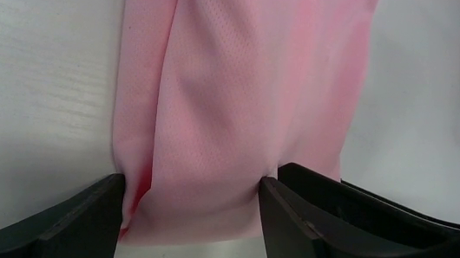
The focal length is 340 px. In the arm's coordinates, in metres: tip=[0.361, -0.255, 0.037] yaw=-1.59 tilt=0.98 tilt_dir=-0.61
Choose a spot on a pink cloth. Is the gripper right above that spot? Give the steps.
Pink cloth: at (244, 56)
Going straight down, the gripper lands at: (190, 183)
Offset right in the image ~ 0.008 m
Offset up in the image ~ 0.053 m
Image right, in the arm's axes = (cos(yaw), sin(yaw)) = (cos(-1.59), sin(-1.59)) = (-0.019, -1.000)
Image up, in the arm's axes = (-sin(yaw), cos(yaw)) = (1.000, -0.019)
Move = offset right * image right + offset up * image up = 0.008 * (-0.019, -1.000) + 0.053 * (1.000, -0.019) = (0.053, -0.009) m
New position = tip + move = (0.361, -0.255) + (0.053, -0.009) = (0.414, -0.264) m
Distance to move = sqrt(0.053**2 + (-0.009)**2) = 0.054 m
Lined up (within 0.02 m)? 0.054 >= 0.02, so no
